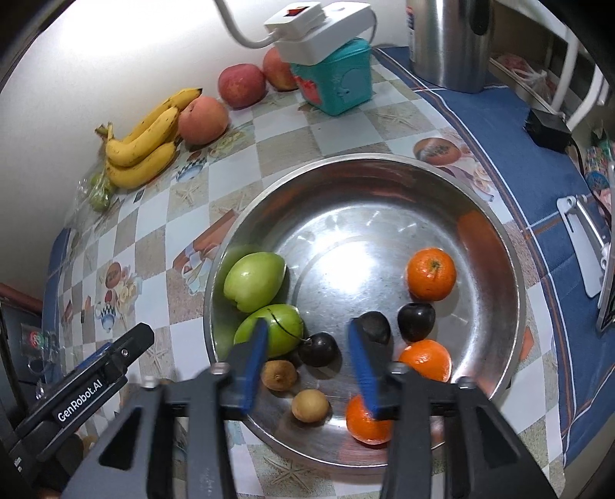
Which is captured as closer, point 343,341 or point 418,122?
point 343,341

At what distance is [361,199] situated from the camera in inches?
7.52

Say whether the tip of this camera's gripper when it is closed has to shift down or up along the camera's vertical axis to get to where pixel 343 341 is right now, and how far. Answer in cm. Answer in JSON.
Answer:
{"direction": "down", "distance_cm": 2.1}

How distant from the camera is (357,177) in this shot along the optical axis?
182mm

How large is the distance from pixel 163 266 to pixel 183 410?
0.714 ft

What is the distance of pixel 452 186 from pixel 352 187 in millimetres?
83

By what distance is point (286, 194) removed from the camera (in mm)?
187

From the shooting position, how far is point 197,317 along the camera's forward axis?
20.6cm

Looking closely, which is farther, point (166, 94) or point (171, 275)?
point (166, 94)

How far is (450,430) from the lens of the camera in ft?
0.170

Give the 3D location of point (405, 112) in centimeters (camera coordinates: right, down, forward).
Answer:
(11.6, -17.7, 21.6)

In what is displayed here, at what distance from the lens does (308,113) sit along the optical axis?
252 millimetres

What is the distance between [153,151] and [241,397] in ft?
1.204

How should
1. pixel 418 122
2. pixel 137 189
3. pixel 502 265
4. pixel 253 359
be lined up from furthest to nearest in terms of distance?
pixel 137 189
pixel 418 122
pixel 502 265
pixel 253 359

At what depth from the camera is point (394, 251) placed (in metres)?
0.177

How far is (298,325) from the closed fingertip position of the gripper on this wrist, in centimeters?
2.5

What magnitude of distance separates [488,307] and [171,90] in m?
0.526

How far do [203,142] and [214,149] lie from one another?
0.90 inches

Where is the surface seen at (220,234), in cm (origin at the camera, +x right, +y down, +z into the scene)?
(-8.7, -3.0, 22.6)

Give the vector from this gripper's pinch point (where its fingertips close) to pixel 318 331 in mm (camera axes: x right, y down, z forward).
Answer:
(8, 15, 45)

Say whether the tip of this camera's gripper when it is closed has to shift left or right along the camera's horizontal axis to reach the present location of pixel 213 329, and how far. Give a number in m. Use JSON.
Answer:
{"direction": "left", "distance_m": 0.071}

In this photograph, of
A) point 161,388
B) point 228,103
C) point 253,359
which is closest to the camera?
point 161,388

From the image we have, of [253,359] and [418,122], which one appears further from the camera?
[418,122]

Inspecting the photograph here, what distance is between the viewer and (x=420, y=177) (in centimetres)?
16.1

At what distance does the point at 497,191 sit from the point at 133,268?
16.87 inches

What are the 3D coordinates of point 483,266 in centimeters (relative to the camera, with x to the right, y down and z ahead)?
(13.4, 0.2, 14.2)

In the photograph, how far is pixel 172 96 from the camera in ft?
0.832
